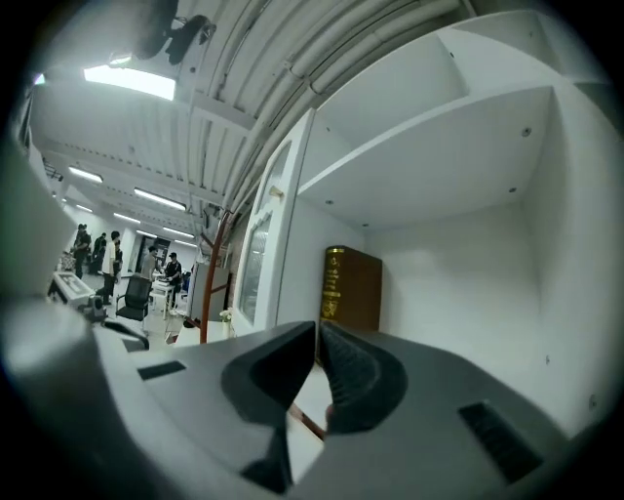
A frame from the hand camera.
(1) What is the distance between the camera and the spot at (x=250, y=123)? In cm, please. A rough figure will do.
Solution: It's roughly 113 cm from the lens.
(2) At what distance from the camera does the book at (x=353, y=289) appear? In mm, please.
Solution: Roughly 261 mm.
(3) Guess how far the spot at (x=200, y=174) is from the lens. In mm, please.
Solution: About 2034 mm from the camera.
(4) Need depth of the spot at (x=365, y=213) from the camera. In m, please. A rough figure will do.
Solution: It's roughly 0.29 m from the lens.
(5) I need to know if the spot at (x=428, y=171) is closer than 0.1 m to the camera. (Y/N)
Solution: N.
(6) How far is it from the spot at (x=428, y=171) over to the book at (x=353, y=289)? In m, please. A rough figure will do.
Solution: The distance is about 0.22 m.
